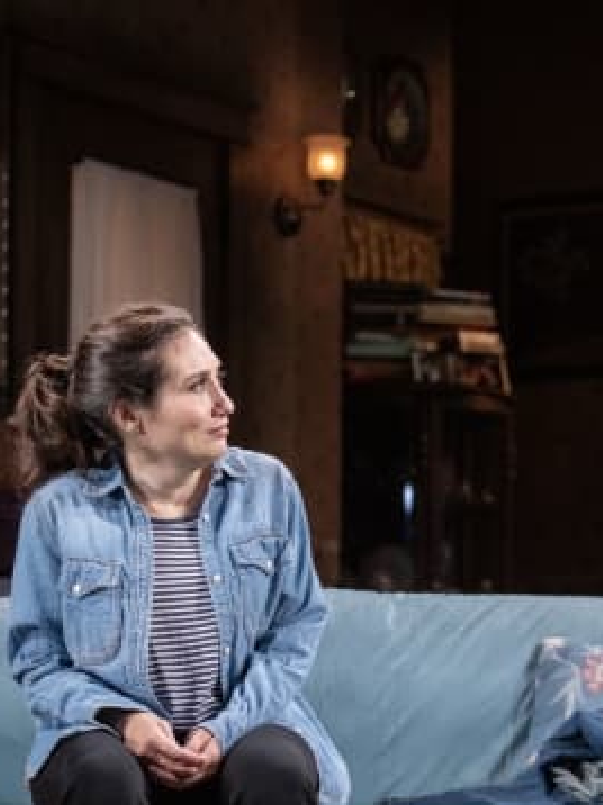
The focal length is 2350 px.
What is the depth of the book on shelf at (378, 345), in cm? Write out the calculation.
Edges: (346, 344), (412, 346)
Actual size ≈ 31.3 cm
Size in the image = √((412 − 346)² + (346 − 344)²) = 66 px
Depth = focal length × actual size ÷ size in the image = 2350 × 31.3 ÷ 66 = 1114.5 cm
